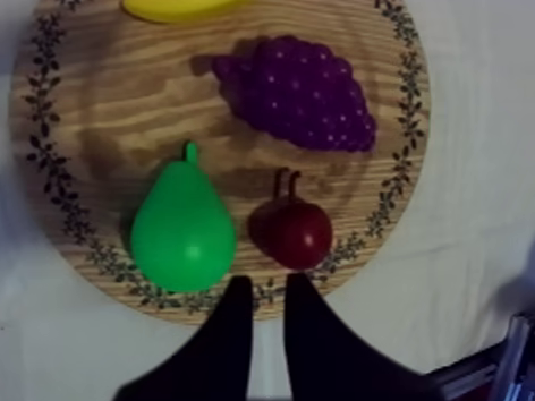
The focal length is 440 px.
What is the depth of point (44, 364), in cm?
31.1
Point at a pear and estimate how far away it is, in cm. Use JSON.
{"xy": [181, 230], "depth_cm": 27.6}
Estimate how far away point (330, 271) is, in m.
0.365
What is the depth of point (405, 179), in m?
0.370
